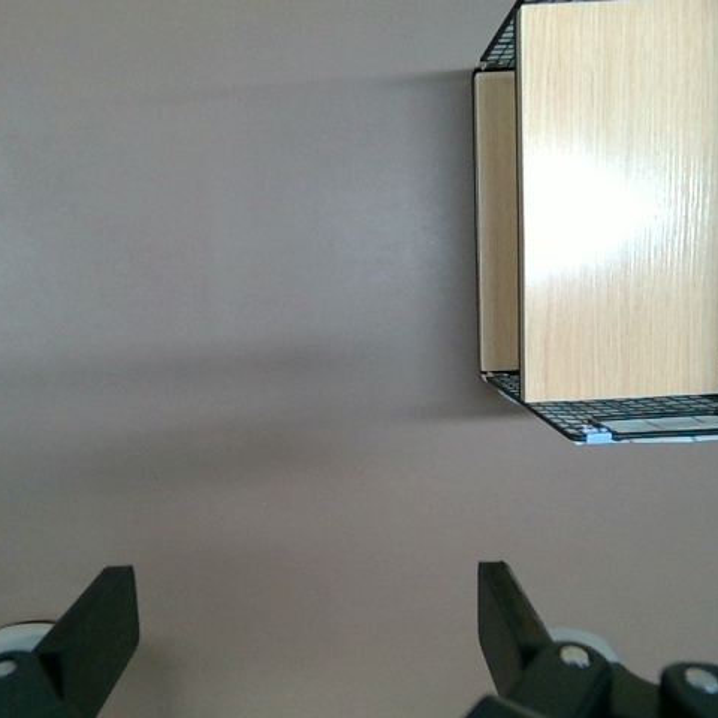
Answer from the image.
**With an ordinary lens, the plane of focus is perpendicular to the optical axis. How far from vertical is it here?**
roughly 82 degrees

